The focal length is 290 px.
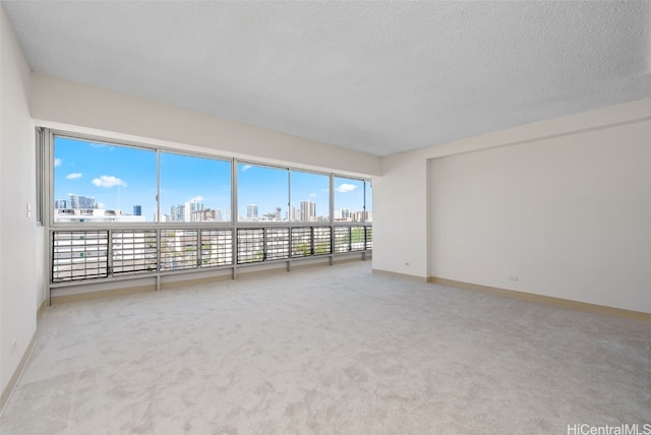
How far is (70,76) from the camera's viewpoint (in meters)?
2.72

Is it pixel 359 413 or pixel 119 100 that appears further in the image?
pixel 119 100

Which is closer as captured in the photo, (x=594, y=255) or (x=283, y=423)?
(x=283, y=423)

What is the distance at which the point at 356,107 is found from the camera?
132 inches

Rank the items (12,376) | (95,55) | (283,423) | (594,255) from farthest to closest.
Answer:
(594,255) → (95,55) → (12,376) → (283,423)

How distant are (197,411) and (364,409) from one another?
3.21 feet

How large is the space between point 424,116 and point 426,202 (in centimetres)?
188

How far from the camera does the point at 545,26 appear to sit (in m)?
1.94

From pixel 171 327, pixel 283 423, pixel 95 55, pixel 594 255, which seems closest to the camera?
pixel 283 423

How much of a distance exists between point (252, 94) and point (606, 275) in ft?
15.2

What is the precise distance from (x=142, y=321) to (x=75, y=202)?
2.13 metres

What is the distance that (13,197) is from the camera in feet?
6.55

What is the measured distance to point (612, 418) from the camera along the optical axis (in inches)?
63.7

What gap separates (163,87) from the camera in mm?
2912

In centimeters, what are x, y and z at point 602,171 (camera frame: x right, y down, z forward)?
(336, -56, 347)

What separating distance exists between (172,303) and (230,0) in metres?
3.52

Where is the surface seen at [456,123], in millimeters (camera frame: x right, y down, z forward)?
(1773, -1276, 3879)

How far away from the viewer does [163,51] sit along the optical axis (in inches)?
89.1

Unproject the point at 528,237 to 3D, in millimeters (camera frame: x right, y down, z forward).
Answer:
(2880, 282, 4059)

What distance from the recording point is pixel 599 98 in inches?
120

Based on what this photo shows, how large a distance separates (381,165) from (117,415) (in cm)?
540

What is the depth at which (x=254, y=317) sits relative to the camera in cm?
326

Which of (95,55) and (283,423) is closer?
(283,423)
